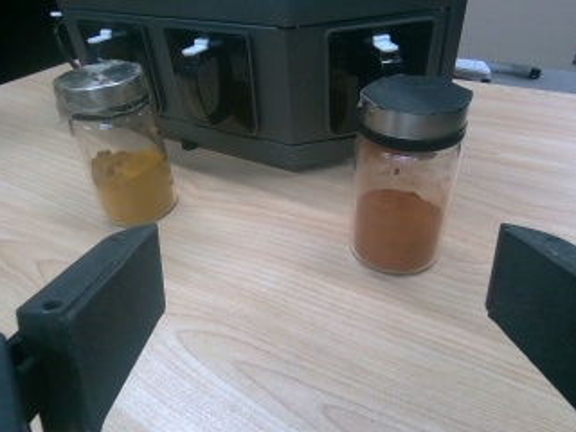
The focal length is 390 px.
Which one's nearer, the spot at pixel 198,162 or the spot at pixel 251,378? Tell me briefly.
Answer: The spot at pixel 251,378 is the nearer one.
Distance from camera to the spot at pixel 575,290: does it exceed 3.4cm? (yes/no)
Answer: yes
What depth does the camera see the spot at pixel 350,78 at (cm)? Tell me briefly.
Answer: Roughly 32.5cm from the viewpoint.
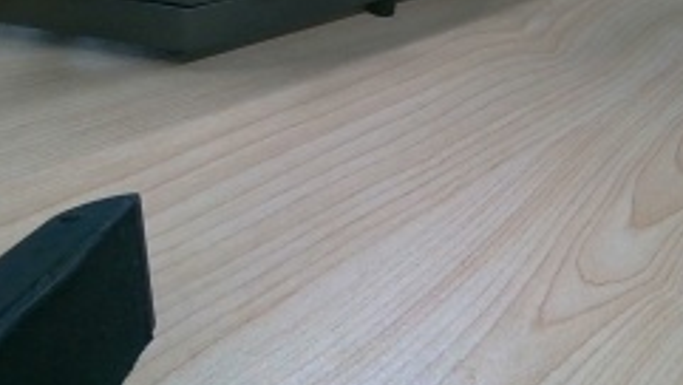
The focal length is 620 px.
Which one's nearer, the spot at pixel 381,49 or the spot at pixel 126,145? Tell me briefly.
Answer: The spot at pixel 126,145 is the nearer one.
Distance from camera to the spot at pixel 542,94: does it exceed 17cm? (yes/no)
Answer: yes
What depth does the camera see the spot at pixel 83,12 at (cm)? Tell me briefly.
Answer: Roughly 28.1cm from the viewpoint.
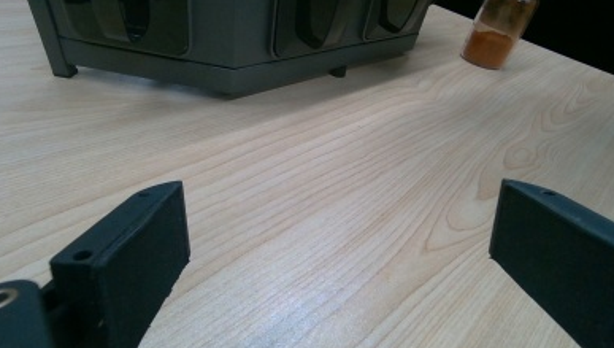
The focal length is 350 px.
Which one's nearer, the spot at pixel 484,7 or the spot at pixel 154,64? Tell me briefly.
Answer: The spot at pixel 154,64 is the nearer one.
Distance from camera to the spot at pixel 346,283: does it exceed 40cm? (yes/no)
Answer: no
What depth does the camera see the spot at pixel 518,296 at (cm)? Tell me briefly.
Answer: Roughly 19.6cm from the viewpoint.
